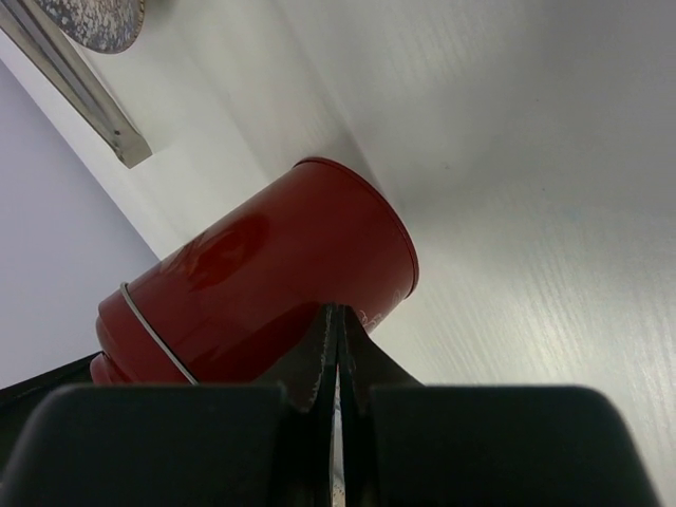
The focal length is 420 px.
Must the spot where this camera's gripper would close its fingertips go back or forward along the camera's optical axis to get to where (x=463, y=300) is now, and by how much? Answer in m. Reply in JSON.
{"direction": "forward", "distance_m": 0.028}

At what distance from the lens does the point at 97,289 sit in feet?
2.48

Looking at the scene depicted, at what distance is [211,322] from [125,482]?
114mm

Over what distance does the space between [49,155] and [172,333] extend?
745 millimetres

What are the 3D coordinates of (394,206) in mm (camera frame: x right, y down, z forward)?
(21, -21, 169)

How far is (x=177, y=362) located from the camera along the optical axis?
13.2 centimetres

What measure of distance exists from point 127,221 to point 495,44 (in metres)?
0.80

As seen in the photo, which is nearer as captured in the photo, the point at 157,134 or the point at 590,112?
the point at 590,112

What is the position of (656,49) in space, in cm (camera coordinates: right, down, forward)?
(6.1, -4.1, 8.0)

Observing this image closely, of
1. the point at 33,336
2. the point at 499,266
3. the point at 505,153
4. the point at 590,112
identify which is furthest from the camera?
the point at 33,336

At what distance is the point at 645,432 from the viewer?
0.15m

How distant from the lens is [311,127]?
17.6cm

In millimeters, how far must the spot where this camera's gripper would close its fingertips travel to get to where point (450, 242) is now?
51

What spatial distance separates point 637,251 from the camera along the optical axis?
0.11 m

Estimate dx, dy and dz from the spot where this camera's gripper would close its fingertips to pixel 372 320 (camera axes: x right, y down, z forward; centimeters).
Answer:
(1.4, 0.6, 2.1)

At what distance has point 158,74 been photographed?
0.25 metres

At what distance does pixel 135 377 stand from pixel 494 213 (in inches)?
5.07

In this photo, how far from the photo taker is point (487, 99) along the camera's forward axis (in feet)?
0.36

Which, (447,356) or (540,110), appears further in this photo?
(447,356)

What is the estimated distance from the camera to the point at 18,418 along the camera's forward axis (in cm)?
14.6

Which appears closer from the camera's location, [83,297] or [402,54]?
[402,54]

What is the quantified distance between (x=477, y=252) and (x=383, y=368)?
8.1 centimetres

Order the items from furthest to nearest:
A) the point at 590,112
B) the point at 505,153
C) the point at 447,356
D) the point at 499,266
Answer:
the point at 447,356
the point at 499,266
the point at 505,153
the point at 590,112

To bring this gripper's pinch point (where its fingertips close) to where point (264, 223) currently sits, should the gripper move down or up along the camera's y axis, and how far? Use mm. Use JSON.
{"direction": "up", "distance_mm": 33}

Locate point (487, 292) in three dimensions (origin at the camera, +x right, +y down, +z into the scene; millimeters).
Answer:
(57, 13, 162)

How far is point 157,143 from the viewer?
341mm

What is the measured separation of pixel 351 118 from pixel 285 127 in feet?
0.15
